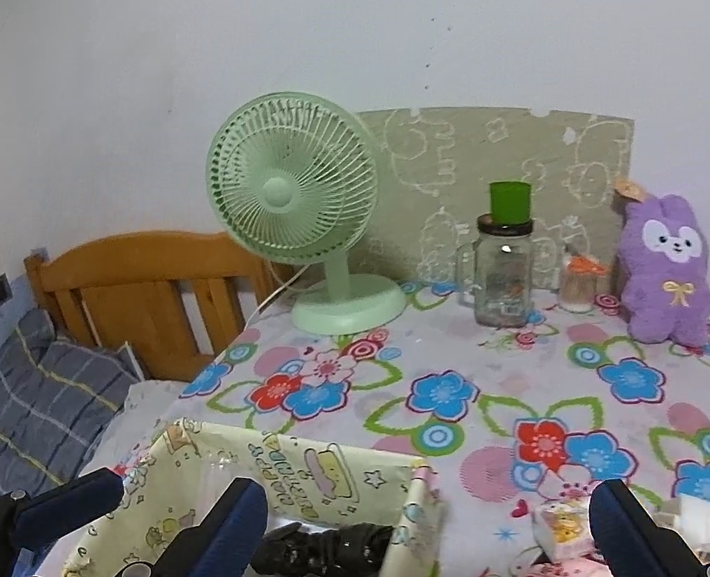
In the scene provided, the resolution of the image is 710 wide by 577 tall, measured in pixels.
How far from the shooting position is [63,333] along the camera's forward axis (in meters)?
1.090

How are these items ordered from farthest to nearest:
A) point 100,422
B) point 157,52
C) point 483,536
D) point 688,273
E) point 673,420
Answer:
point 100,422, point 157,52, point 688,273, point 673,420, point 483,536

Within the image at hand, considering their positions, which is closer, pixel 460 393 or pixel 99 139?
pixel 460 393

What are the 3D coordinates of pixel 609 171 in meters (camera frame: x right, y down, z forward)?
(0.357, -0.187, 0.533)

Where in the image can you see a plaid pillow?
(47, 397)

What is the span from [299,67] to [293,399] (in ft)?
1.674

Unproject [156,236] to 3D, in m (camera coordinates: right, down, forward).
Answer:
(-0.412, -0.121, 0.828)

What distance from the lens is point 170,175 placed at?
0.792 metres

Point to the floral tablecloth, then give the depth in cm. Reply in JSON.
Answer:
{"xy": [501, 411], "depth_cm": 39.1}

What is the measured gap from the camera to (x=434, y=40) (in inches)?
21.62

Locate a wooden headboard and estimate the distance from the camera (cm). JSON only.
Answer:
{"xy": [151, 286], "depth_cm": 89.4}

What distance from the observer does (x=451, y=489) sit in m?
0.316

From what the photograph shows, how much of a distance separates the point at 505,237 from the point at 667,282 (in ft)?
0.725

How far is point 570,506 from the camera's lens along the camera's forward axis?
248 mm

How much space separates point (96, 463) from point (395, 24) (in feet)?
2.545

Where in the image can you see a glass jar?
[504,286]

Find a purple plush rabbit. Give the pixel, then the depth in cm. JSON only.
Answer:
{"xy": [672, 268], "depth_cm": 44.0}

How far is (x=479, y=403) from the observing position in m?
0.410

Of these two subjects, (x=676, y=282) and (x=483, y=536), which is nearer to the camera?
(x=483, y=536)

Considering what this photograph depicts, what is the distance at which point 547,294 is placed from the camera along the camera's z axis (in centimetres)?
61.6

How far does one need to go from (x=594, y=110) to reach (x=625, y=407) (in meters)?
0.414

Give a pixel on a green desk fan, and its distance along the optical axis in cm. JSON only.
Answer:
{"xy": [298, 202], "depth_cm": 47.3}

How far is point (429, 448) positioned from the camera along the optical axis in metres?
0.364
